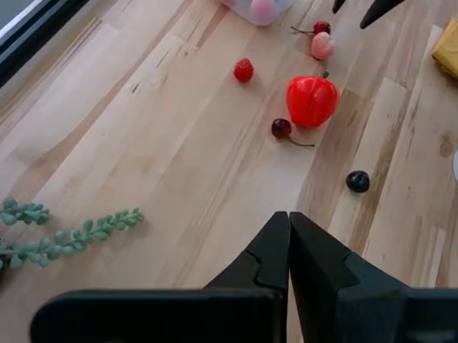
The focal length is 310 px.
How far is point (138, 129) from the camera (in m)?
0.321
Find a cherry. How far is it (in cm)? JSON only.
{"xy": [281, 124], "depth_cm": 33.6}
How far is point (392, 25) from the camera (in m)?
0.452
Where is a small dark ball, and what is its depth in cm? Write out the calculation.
Location: (357, 179)
Endpoints: (345, 181), (369, 181)
Size in pixels = 369 - 345 = 24 px
Physical size ≈ 2.5 cm
Depth = focal length * physical size / size in pixels = 310 * 2.5 / 24 = 32.3 cm
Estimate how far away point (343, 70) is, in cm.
40.5
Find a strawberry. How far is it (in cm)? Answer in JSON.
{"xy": [242, 70], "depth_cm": 35.1}
